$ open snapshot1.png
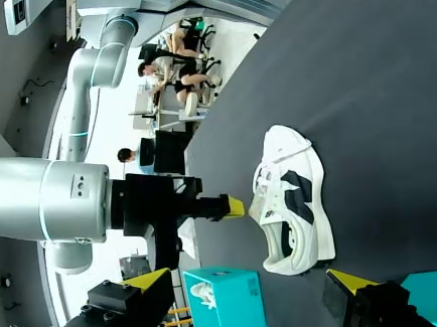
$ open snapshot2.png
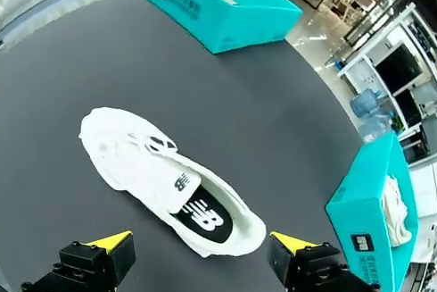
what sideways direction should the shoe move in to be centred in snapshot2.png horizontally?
Right

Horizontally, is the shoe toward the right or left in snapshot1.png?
Right

